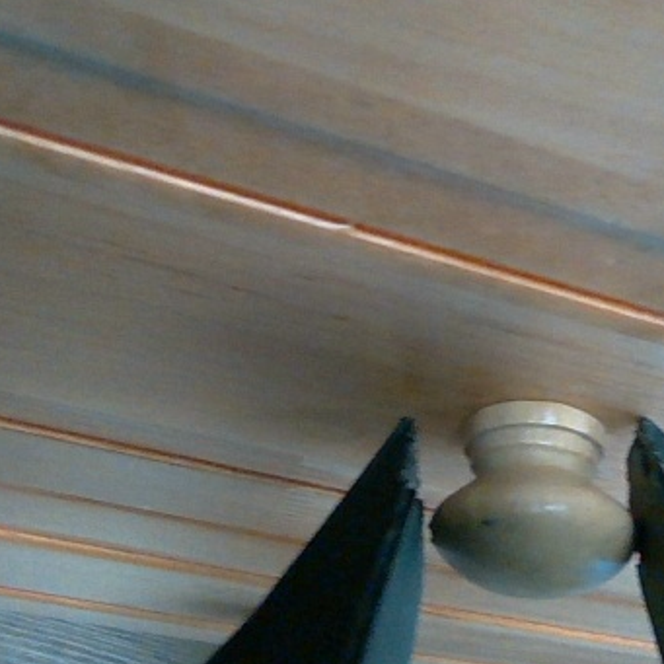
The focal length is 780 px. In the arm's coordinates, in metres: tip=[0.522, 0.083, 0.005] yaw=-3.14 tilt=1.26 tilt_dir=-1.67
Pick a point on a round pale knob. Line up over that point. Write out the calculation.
Round pale knob: pixel (536, 522)
Going straight down, the gripper lands at: (505, 436)
Error right in the image ~ -0.001 m
Error up in the image ~ -0.015 m
Image right, in the arm's axes = (cos(yaw), sin(yaw)) = (cos(-3.14), sin(-3.14)) = (-1.000, -0.002)
Image up, in the arm's axes = (-sin(yaw), cos(yaw)) = (0.002, -1.000)
Move = error right * image right + error up * image up = -0.001 * (-1.000, -0.002) + (-0.015) * (0.002, -1.000) = (0.001, 0.015) m
New position = tip + move = (0.522, 0.083) + (0.001, 0.015) = (0.523, 0.098) m
Length of the move = sqrt(0.001**2 + 0.015**2) = 0.015 m
Lined up to begin with (within 0.02 m)? 0.015 < 0.02, so yes
